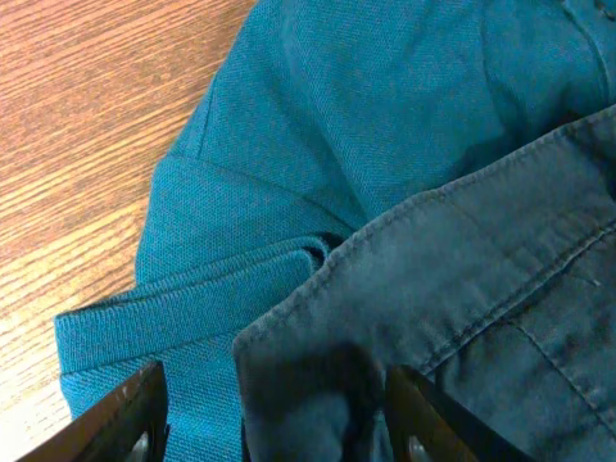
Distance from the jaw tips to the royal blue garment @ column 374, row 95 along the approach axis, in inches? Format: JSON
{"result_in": 3.3}
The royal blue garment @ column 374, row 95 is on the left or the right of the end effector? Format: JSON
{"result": "right"}
